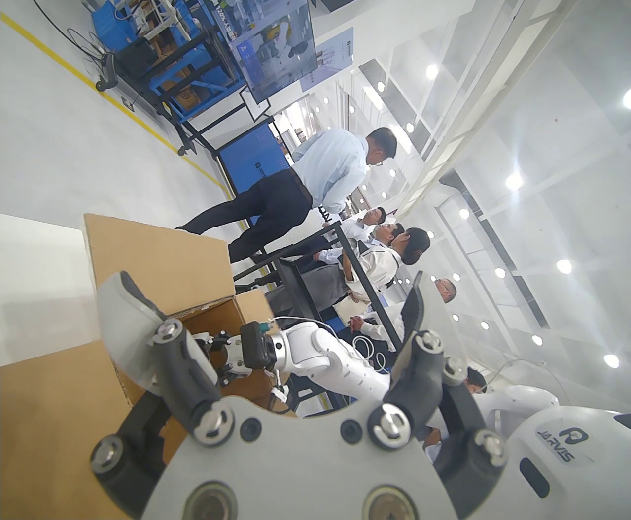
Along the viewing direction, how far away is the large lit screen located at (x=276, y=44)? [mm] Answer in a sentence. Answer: Relative to the camera, the large lit screen located at (x=276, y=44) sits at a depth of 2106 millimetres.
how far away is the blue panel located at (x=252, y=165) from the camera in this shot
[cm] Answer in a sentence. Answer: The range from the camera to the blue panel located at (x=252, y=165) is 347 centimetres.
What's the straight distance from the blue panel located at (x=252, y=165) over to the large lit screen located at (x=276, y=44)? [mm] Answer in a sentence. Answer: The blue panel located at (x=252, y=165) and the large lit screen located at (x=276, y=44) are 1566 millimetres apart.
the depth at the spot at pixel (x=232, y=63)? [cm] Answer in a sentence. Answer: From where the picture was taken, the spot at pixel (x=232, y=63) is about 223 centimetres away.
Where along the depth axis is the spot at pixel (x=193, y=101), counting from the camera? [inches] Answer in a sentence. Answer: The distance from the camera to the spot at pixel (x=193, y=101) is 111 inches.
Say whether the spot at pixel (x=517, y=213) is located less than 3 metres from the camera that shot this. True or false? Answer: false
